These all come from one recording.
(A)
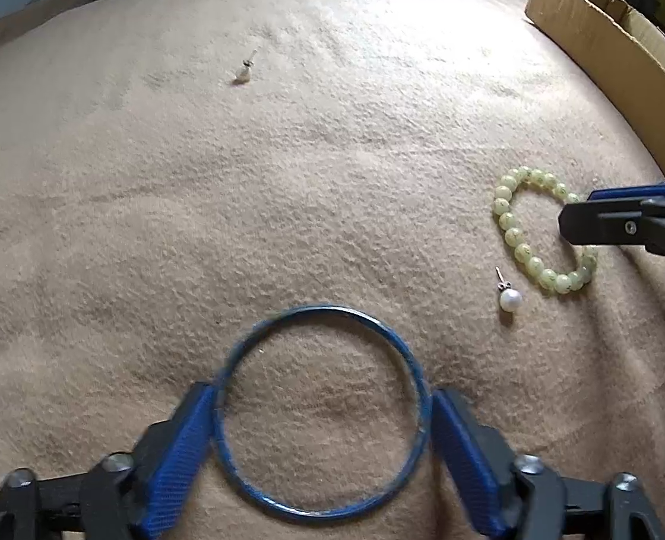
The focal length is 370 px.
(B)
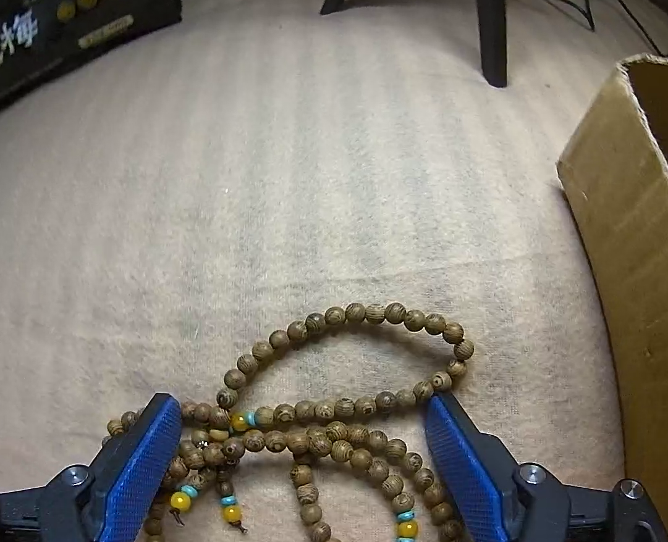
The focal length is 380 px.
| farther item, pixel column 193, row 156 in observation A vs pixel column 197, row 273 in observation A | pixel column 193, row 156 in observation A |
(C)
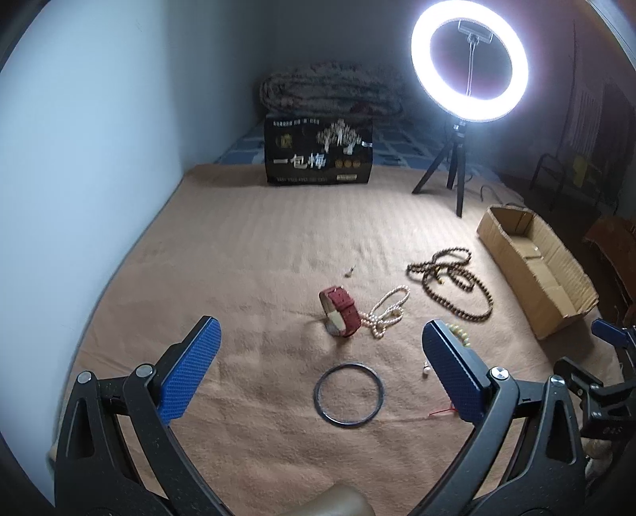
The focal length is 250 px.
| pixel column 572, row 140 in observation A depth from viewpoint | 6.8 inches |
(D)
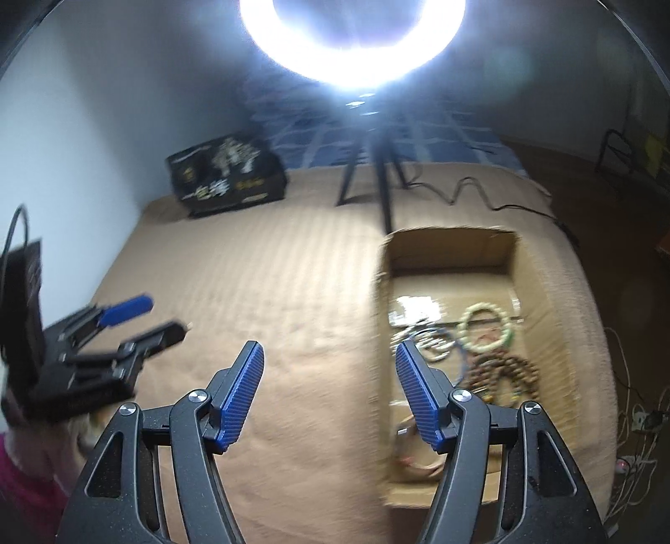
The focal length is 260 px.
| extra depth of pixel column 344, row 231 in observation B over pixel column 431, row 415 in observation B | 1.3 inches |
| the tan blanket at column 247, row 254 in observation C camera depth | 14.3 inches |
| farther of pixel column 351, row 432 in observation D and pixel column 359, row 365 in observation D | pixel column 359, row 365 in observation D |
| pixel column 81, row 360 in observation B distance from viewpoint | 4.9 inches |
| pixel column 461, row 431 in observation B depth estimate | 3.5 inches |
